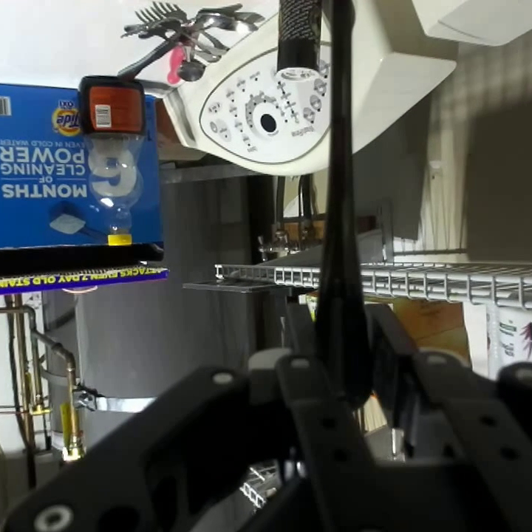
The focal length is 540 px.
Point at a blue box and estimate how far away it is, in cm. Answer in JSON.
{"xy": [41, 219], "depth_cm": 78.9}
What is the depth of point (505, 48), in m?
0.750
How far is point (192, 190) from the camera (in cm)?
124.4
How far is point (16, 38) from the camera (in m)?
0.616
